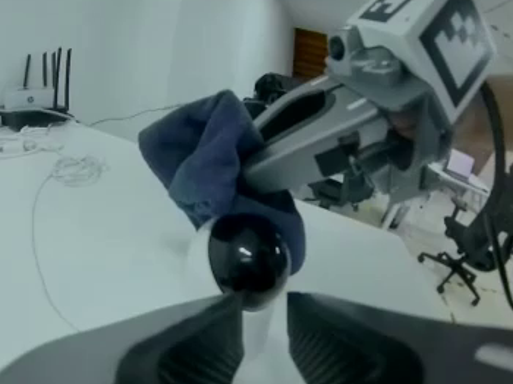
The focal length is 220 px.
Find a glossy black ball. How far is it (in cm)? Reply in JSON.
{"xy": [248, 252], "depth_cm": 11.5}
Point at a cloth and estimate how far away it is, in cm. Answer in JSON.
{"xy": [198, 164], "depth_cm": 10.7}
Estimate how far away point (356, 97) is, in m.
0.115
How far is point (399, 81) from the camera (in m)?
0.098
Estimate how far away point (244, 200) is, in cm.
12.9
